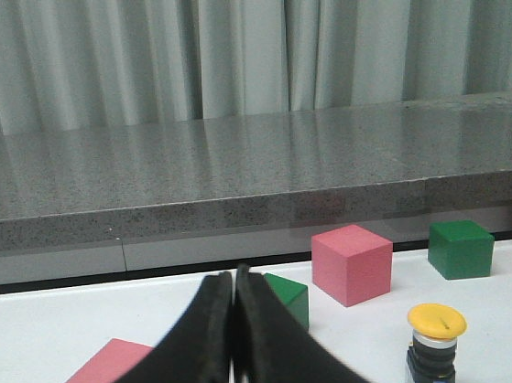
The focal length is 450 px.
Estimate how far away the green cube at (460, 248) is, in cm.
52.0
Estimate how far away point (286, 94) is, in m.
1.136
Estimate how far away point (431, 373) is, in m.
0.322
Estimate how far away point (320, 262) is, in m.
0.493
